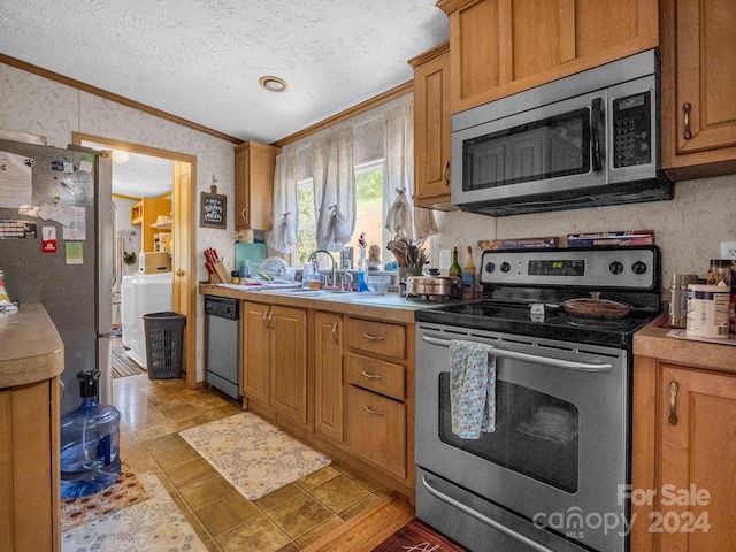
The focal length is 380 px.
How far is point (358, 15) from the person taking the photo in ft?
6.43

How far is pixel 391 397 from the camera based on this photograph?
1.73 metres

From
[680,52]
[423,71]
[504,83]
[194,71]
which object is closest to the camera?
[680,52]

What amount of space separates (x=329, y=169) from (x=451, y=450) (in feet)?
7.63

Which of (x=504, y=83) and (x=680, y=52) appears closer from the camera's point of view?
(x=680, y=52)

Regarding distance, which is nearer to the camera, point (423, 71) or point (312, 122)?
point (423, 71)

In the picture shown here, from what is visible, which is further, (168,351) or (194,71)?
(168,351)

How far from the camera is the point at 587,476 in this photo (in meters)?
1.14

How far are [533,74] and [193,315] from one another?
3202 mm

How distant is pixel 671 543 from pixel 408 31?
7.85ft

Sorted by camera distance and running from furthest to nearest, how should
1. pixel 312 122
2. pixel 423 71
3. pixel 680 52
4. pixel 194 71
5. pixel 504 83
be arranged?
pixel 312 122
pixel 194 71
pixel 423 71
pixel 504 83
pixel 680 52

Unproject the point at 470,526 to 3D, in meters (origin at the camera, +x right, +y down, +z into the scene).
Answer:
(0.39, 0.95, 1.43)

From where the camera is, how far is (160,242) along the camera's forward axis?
557cm

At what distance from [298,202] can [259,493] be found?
2.40 metres

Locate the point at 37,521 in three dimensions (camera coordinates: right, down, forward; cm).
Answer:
(-64, 48, 74)

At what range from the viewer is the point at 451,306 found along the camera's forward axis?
5.68ft

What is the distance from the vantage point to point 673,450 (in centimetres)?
102

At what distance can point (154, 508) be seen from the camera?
1.70m

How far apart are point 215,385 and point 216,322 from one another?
55 centimetres

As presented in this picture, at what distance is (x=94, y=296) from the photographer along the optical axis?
6.74 ft

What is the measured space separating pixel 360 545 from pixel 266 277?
2527mm

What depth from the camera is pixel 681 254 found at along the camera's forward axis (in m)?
1.51

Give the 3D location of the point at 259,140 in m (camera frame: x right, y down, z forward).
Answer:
(-1.08, -1.35, 3.75)
